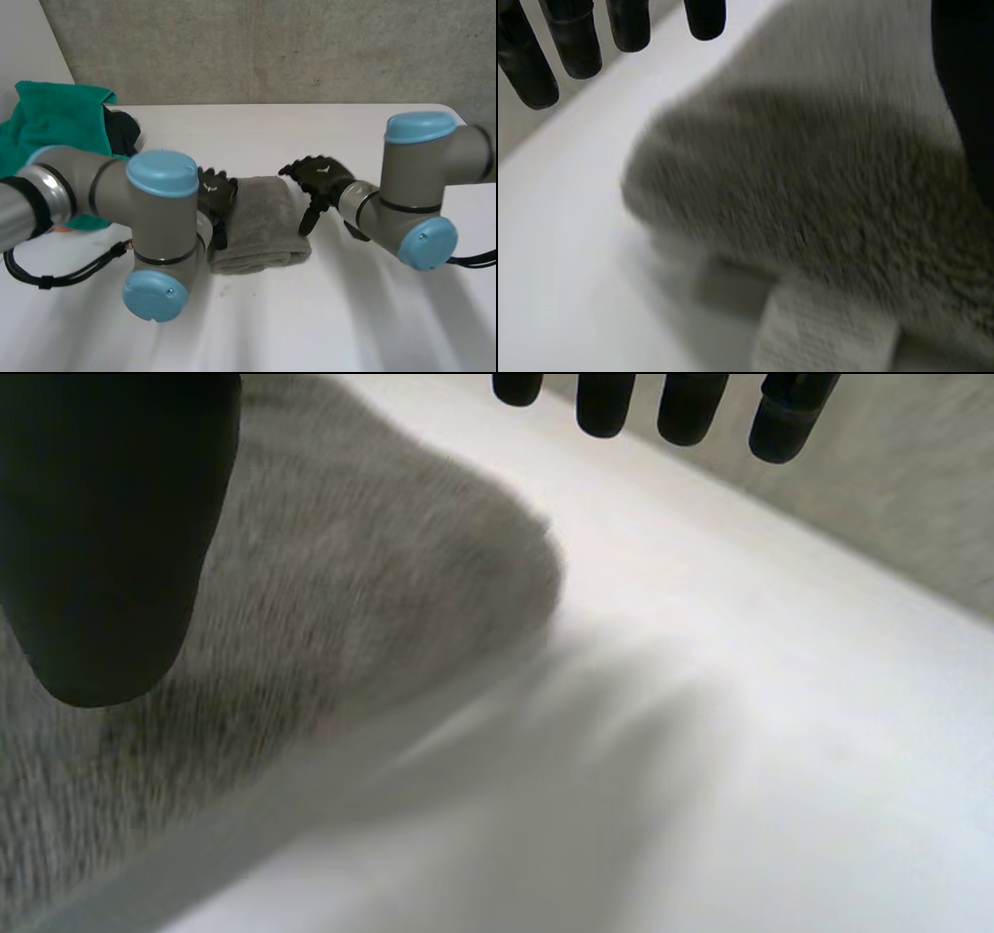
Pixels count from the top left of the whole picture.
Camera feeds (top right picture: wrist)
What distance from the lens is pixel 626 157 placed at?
35.7 cm

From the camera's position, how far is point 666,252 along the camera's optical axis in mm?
242

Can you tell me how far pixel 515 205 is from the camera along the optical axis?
0.42m

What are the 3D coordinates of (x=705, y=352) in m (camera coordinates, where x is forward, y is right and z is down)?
(0.183, -0.016, 0.068)

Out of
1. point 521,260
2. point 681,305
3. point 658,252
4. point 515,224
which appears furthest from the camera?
point 515,224

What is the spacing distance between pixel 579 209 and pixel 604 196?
2.4 centimetres

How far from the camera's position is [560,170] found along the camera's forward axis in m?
0.42

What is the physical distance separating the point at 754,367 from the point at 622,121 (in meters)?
0.31

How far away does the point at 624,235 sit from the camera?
0.28m

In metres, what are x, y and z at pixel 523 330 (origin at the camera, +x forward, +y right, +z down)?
(0.257, -0.131, 0.085)

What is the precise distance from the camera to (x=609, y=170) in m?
0.36

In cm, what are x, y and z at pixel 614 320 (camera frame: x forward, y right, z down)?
(22.3, -6.6, 6.8)

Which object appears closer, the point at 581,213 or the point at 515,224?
the point at 581,213

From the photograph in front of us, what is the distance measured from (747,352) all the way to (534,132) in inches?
20.88

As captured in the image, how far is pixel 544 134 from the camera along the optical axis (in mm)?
563

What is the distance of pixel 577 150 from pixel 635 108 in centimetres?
7.0

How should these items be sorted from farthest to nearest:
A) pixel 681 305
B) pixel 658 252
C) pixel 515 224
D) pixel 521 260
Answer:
pixel 515 224 > pixel 521 260 > pixel 658 252 > pixel 681 305

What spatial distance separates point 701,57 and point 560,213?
0.19 meters

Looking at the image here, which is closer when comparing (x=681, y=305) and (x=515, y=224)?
(x=681, y=305)

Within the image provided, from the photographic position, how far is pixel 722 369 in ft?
0.57

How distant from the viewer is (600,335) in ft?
0.72

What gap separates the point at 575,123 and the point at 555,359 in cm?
35.0
